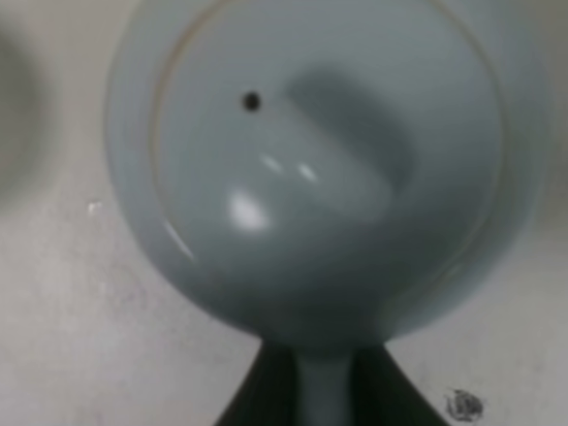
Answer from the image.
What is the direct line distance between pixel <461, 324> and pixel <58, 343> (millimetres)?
Approximately 111 millimetres.
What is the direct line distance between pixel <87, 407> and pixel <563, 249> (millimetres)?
Approximately 137 millimetres.
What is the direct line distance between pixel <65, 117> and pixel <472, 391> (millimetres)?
Approximately 117 millimetres.
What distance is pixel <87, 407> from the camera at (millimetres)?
Approximately 184 millimetres.
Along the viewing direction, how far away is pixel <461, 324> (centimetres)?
Approximately 16.6 centimetres.
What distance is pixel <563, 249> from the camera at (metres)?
Approximately 0.159 metres.
